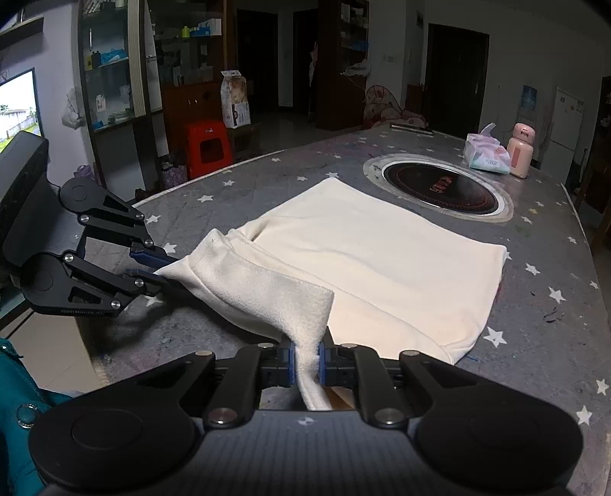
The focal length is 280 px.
Ranking the round induction cooktop at (439,191) and the pink bottle at (519,154) by distance from the camera, which comes out farther?
The pink bottle is the farther one.
Which is further into the scene, the tissue pack at (487,154) or the red stool at (207,147)?
The red stool is further away.
please estimate depth for the spot at pixel (473,56)
Answer in centimetres.
Around 298.1 centimeters.
What distance separates the spot at pixel (385,286) from the camera (centimetres)?
It's 25.8 centimeters away.
Distance between the red stool at (207,147) and the spot at pixel (200,403) please
Answer in centimetres.
Just about 213.3 centimeters.
What's the z-distance of the spot at pixel (285,192) from the camera (centimetres)?
I'd estimate 42.8 centimeters.
Answer this for the image: the spot at pixel (335,124) closer to the camera than the spot at pixel (527,138)?
No
Do you think the spot at pixel (200,403) or the spot at pixel (236,124) is closer to the camera?
The spot at pixel (200,403).
